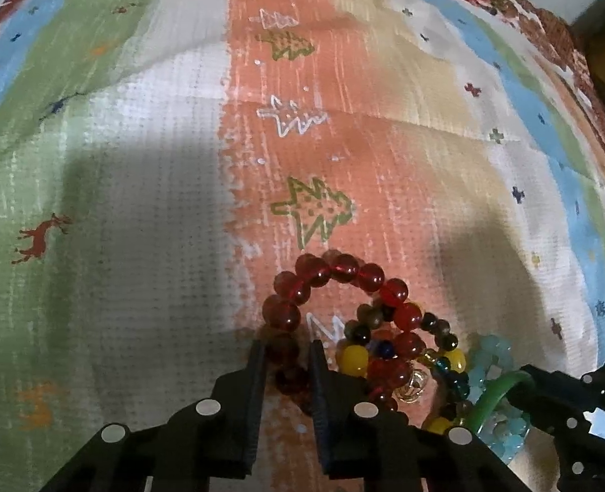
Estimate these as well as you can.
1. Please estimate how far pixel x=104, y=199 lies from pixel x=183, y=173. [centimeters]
4.2
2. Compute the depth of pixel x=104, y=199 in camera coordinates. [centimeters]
12.8
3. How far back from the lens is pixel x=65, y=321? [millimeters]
103
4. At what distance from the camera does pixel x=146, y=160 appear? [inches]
5.5
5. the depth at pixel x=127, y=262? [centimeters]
12.1
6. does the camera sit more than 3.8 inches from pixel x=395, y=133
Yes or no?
Yes
